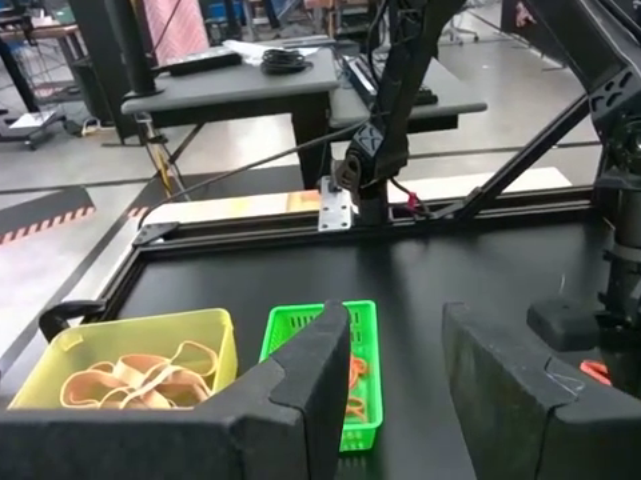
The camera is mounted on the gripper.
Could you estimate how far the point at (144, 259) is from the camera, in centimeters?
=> 69.3 centimeters.
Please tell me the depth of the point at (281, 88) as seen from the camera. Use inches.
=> 37.0 inches.
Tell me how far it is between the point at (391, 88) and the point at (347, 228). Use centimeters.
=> 22.9 centimeters.
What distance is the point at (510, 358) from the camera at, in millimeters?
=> 71 millimeters.
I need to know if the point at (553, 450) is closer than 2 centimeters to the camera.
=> No.
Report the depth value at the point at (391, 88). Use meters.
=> 0.506 meters.
